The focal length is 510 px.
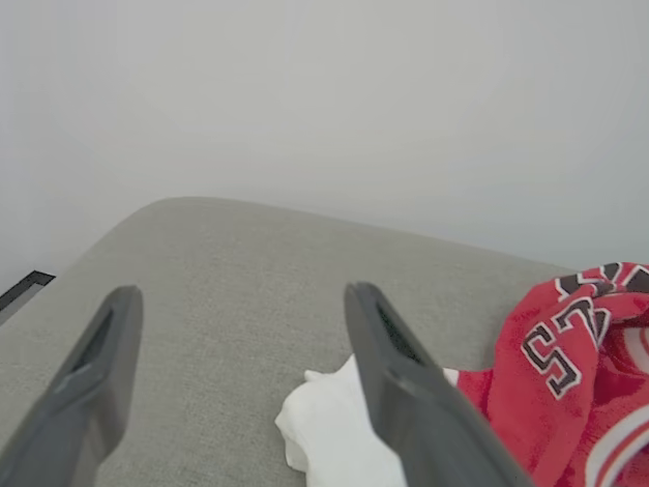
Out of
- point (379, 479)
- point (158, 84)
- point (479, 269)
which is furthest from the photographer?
point (158, 84)

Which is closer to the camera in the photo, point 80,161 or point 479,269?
point 479,269

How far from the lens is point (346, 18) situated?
577 mm

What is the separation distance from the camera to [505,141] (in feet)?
2.067

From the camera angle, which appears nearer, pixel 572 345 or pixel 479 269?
pixel 572 345

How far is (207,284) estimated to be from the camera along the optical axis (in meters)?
0.425

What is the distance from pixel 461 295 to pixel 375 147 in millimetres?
260

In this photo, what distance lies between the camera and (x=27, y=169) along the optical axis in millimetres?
749

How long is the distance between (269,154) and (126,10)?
0.845ft

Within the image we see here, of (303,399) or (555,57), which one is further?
(555,57)

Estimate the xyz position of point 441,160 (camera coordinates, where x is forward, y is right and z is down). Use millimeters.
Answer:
(647, 141, -102)

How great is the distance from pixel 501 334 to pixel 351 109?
34.1 cm

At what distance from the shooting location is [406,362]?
84mm

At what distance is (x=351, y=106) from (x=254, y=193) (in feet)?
0.581

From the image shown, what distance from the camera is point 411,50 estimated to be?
0.589m

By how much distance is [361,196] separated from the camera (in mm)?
680

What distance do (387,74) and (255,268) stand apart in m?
0.301

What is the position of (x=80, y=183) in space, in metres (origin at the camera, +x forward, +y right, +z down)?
(0.745, -0.380, -0.092)

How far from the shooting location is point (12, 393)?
1.014 ft

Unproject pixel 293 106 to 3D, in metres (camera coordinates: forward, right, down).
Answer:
(0.633, -0.039, -0.171)

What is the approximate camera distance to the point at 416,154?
2.123ft

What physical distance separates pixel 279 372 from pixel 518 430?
0.474 feet

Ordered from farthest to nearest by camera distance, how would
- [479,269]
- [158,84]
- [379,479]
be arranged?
[158,84] > [479,269] > [379,479]
